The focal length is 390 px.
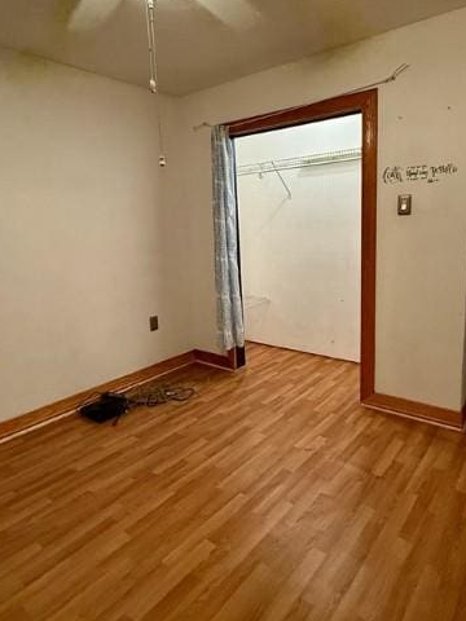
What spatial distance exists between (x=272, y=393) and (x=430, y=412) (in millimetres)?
1120

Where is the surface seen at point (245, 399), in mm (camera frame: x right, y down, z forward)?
(107, 655, 2946)

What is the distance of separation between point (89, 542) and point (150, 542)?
0.26m

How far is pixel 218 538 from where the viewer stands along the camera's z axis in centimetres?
167

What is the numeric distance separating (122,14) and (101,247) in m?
1.51

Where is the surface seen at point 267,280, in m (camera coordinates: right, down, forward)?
(0.38, -0.33, 4.08)

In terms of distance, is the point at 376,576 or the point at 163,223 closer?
the point at 376,576

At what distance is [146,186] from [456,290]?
2436 millimetres

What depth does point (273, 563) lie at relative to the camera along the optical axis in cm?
153

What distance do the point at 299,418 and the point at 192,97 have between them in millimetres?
2724

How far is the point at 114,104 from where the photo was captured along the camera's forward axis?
9.53 ft

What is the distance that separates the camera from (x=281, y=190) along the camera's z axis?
148 inches

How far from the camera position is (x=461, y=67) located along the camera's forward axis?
1.92 m

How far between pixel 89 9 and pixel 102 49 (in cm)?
50

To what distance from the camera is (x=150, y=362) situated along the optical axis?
3420mm

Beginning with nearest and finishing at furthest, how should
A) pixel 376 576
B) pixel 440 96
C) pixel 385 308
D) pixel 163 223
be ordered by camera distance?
pixel 376 576
pixel 440 96
pixel 385 308
pixel 163 223

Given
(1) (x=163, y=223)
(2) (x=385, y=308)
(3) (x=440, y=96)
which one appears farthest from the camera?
(1) (x=163, y=223)

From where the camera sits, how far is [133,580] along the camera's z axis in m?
1.52

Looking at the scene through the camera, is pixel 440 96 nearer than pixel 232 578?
No

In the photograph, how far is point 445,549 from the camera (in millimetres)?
1517

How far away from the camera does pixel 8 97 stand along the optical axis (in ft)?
7.85

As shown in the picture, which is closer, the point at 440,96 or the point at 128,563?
the point at 128,563

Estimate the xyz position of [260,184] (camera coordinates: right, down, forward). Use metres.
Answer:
(0.30, -1.31, 3.92)
